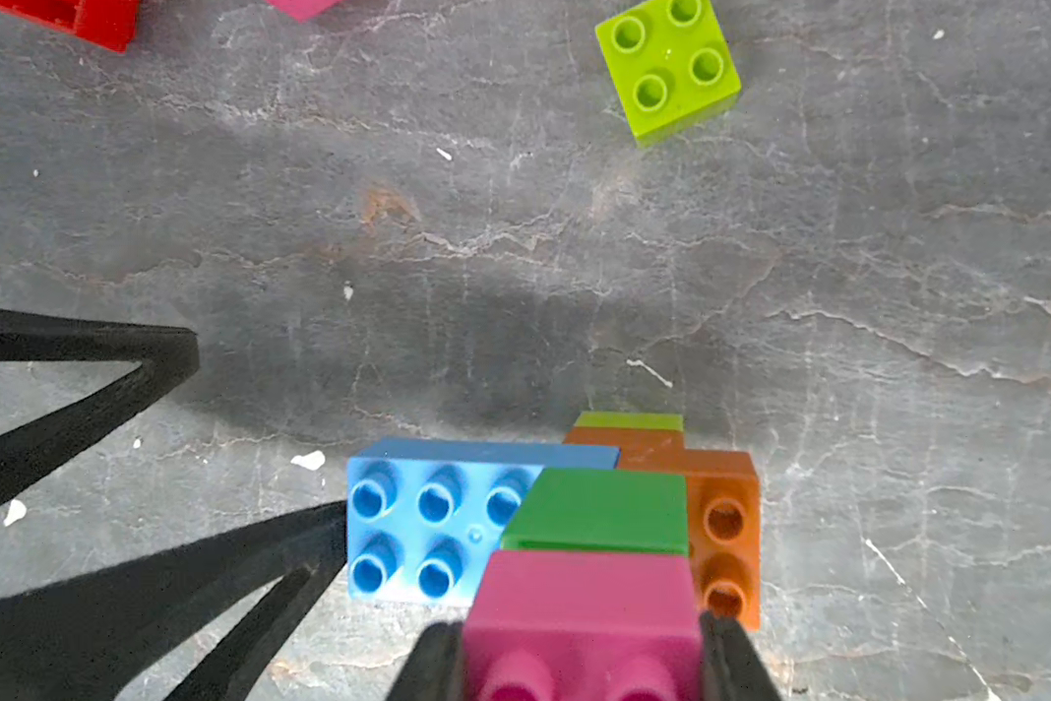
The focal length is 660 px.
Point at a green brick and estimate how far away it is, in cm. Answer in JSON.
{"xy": [666, 52], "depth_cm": 18.1}
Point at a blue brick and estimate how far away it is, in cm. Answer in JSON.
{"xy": [436, 495], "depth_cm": 15.3}
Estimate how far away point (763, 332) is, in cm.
19.8
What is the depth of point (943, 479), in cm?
19.1
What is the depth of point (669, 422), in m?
0.195
